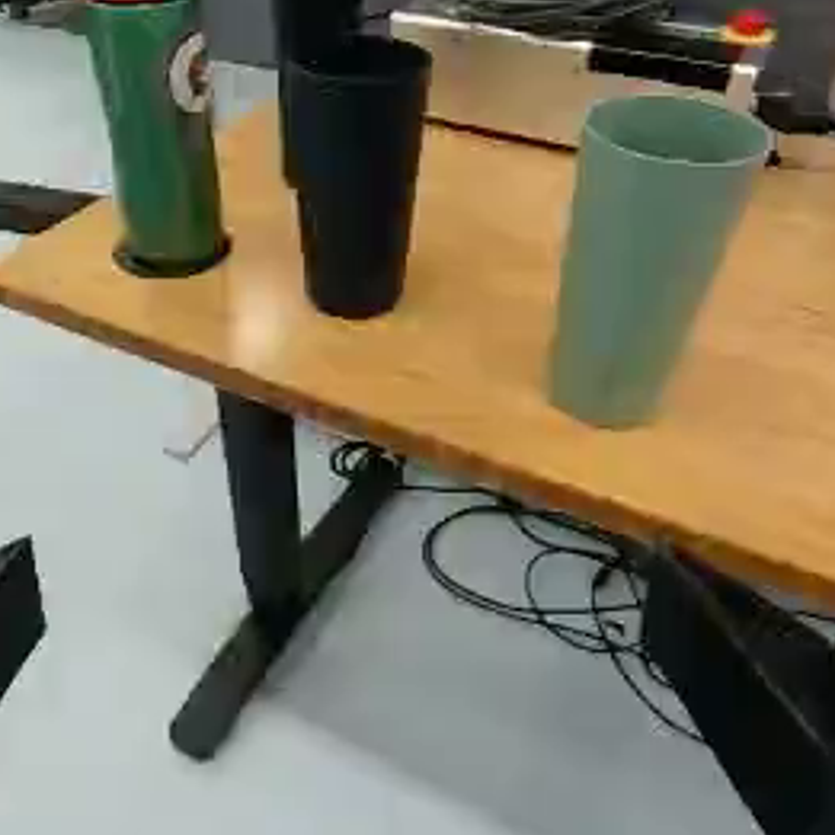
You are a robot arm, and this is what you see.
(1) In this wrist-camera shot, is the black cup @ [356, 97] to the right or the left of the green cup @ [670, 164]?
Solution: left
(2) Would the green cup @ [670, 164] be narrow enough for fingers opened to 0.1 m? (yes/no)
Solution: Yes.
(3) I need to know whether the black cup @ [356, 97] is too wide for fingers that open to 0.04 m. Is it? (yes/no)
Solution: Yes.
